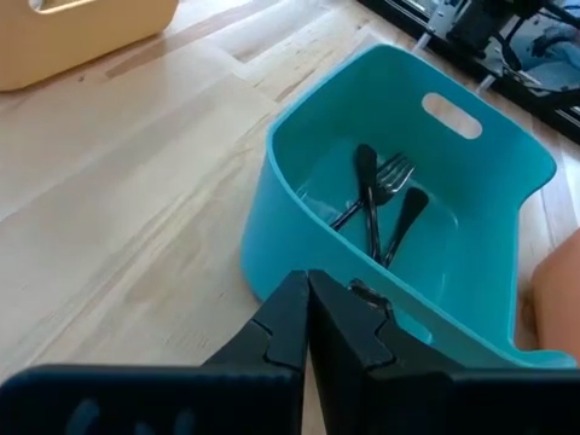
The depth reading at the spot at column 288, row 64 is fourteen inches.
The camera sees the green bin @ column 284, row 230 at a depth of six inches.
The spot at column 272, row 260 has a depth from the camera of six inches.
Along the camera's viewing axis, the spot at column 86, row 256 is seven inches out.
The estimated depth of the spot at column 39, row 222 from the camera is seven inches.
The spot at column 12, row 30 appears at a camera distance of seven inches.
